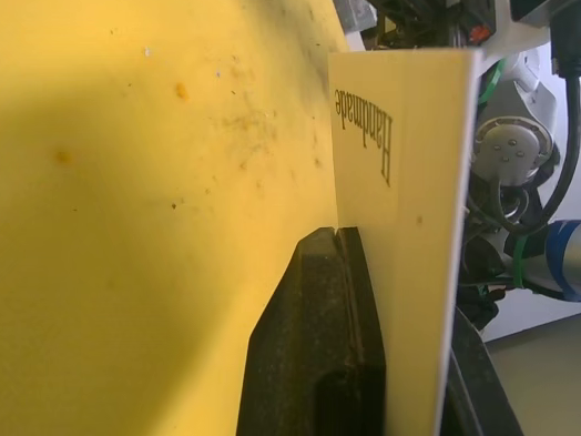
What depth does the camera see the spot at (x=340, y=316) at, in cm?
6.3 cm
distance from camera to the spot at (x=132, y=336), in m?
0.114 m
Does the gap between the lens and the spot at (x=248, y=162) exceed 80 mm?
Yes
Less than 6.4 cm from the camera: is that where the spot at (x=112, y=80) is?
No
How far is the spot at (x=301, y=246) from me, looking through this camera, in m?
0.082 m
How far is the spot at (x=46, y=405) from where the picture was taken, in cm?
9.2 cm
